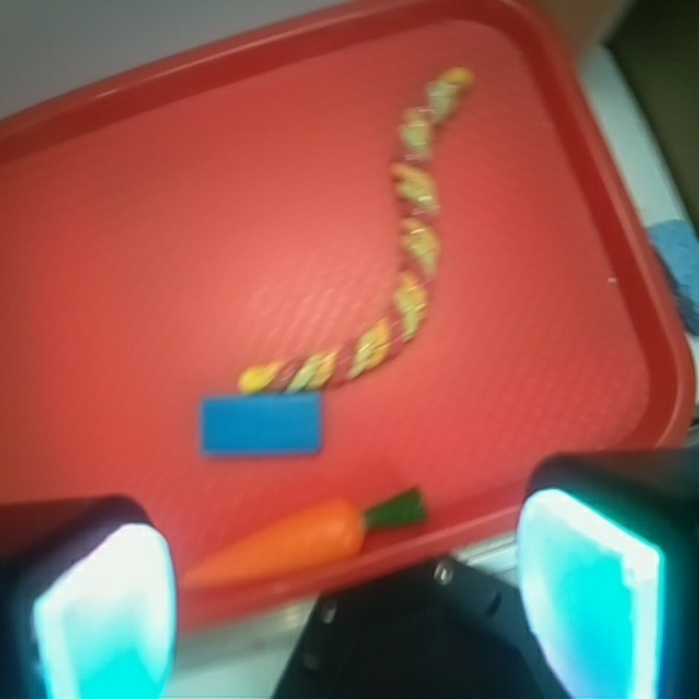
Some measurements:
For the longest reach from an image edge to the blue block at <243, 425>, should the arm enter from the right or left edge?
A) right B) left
A) right
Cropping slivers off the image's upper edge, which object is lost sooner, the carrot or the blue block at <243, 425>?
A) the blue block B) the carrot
A) the blue block
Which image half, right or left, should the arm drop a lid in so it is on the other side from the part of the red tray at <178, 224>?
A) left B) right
B) right
